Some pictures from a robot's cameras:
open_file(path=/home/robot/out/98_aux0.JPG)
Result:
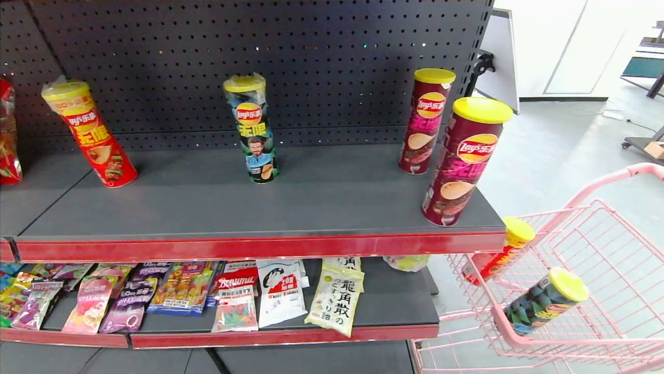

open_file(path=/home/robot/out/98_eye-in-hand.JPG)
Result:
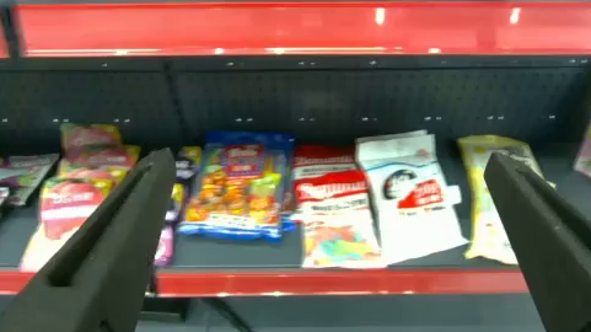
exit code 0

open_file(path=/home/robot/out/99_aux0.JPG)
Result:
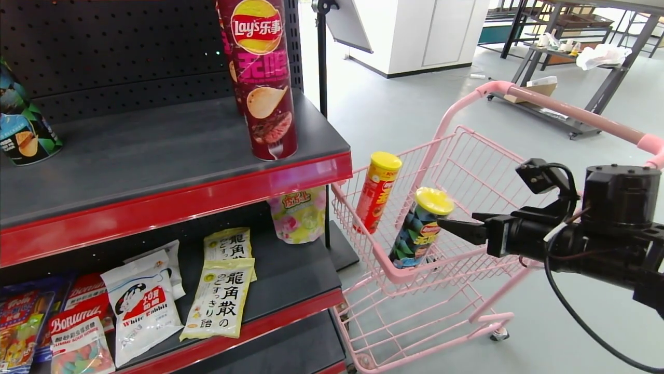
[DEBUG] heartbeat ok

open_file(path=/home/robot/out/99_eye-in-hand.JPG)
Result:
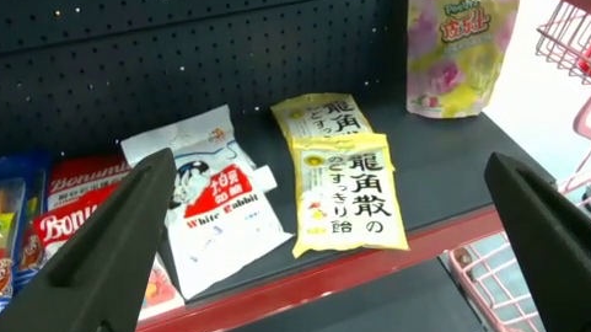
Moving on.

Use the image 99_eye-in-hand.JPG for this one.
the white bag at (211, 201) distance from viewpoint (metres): 0.473
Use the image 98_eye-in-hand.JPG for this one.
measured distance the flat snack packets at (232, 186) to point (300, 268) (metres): 0.183
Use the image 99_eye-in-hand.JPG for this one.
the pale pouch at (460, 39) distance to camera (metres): 0.582
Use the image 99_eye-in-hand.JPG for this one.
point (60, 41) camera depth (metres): 0.483
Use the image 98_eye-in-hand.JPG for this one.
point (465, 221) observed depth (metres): 0.657
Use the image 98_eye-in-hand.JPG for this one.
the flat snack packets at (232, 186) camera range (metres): 0.686
